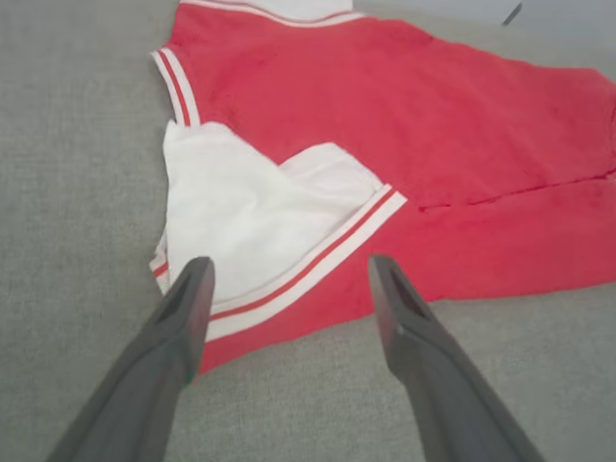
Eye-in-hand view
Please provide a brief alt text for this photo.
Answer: Red and white garment on a grey surface beneath a gripper
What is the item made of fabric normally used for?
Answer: Being worn as clothing
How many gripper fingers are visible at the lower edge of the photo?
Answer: There are two gripper fingers visible.
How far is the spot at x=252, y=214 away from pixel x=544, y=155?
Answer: 25.7 cm
